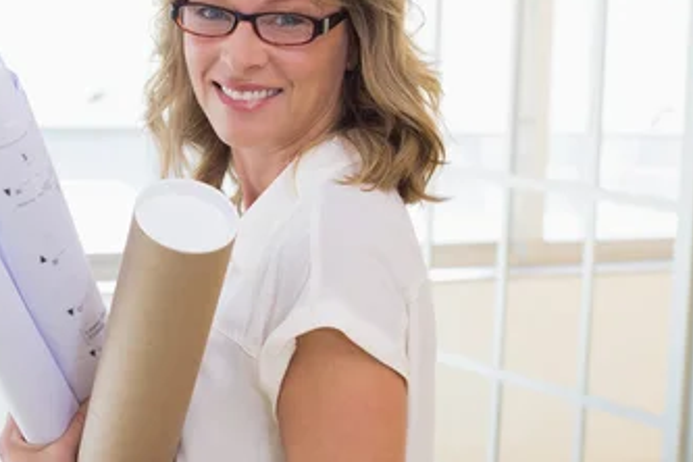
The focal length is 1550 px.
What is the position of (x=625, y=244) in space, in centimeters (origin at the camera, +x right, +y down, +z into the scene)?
(64, 3, 357)

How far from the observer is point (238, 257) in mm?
1247

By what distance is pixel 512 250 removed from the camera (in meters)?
3.92

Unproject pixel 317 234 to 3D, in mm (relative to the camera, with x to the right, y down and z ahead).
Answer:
(-23, 2, 1201)

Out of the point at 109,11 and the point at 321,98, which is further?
the point at 109,11

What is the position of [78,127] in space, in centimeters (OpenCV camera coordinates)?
(-105, -40, 604)

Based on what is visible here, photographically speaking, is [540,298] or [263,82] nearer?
[263,82]

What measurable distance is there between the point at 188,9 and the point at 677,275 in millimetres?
2253

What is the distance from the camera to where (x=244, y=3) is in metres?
1.28

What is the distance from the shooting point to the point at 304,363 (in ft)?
3.80

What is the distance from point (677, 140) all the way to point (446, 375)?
1034 millimetres

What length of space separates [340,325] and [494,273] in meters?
2.85

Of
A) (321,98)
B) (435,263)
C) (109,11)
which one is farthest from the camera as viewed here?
(109,11)

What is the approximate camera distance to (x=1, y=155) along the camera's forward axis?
3.68 feet

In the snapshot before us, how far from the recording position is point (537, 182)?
3826 millimetres

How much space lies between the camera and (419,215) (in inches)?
168

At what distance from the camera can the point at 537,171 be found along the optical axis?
3.84 metres

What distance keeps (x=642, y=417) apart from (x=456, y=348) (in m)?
0.71

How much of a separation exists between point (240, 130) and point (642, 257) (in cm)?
235

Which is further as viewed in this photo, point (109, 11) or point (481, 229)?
point (109, 11)

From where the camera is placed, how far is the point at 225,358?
1227mm

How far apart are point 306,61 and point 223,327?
239 millimetres

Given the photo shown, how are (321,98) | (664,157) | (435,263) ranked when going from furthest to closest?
1. (435,263)
2. (664,157)
3. (321,98)
